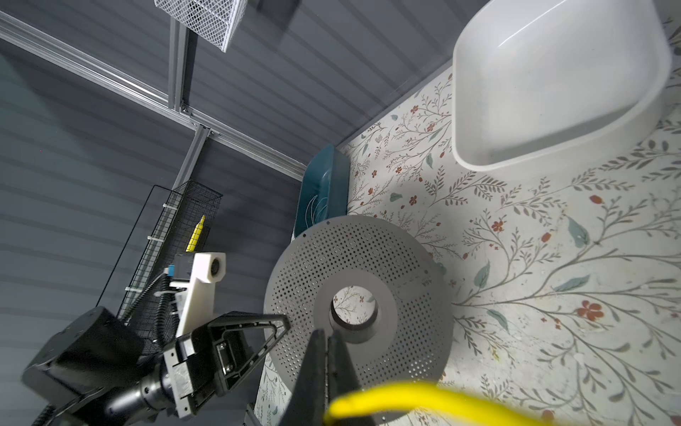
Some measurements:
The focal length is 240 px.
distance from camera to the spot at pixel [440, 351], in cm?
21.5
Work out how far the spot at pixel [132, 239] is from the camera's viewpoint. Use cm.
63.3
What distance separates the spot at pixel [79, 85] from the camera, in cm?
64.0
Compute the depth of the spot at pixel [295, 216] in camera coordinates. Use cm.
91.6
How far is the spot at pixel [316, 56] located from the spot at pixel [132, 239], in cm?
63.8
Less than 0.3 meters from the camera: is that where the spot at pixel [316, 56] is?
no
